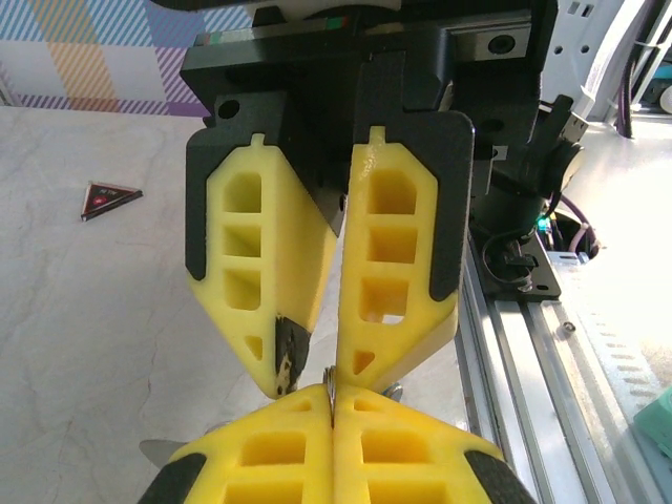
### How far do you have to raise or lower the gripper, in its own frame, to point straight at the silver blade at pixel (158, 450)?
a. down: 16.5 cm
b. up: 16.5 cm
a. down: 16.5 cm

